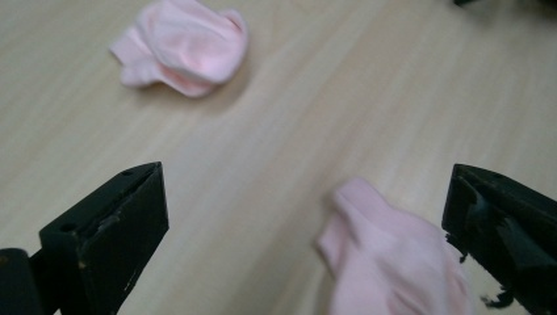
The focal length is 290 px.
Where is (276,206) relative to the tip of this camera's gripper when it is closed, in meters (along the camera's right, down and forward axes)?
(-0.011, 0.026, 0.080)

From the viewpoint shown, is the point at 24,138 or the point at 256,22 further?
the point at 256,22

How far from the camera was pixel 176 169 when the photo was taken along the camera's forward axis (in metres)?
0.20

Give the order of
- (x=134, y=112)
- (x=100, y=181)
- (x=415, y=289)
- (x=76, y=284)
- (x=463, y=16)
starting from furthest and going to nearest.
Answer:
(x=463, y=16) → (x=134, y=112) → (x=100, y=181) → (x=415, y=289) → (x=76, y=284)

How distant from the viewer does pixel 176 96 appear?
0.22 m

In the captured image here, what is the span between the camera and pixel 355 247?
6.98 inches

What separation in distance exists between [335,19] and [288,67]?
0.240 feet

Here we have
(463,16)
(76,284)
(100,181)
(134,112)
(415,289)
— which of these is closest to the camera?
(76,284)

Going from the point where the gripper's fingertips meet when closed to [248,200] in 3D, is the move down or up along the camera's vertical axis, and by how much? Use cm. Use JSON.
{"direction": "down", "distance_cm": 2.1}

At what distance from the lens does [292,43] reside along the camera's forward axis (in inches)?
9.71

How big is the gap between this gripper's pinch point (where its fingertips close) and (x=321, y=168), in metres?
0.09

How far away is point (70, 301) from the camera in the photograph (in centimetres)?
5.8

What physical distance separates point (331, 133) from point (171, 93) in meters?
0.13

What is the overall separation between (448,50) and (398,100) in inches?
3.08

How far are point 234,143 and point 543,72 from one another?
0.28 meters

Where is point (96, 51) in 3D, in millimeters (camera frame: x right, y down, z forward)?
(-150, -87, 233)

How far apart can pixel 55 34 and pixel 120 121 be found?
0.11m

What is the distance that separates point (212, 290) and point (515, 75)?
0.30 meters

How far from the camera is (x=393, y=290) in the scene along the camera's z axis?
172 mm

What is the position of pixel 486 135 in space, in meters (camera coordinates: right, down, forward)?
(0.163, -0.017, 0.222)

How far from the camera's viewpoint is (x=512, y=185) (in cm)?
7.2

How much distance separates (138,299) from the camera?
168 millimetres

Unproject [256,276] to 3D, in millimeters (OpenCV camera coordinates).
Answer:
(-14, 74, 177)

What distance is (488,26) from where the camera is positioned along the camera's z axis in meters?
0.27

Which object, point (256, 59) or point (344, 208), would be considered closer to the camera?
point (344, 208)

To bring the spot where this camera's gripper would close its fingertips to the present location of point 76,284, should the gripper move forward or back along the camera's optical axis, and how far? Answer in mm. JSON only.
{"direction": "back", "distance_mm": 57}

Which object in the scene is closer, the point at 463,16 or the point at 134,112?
the point at 134,112
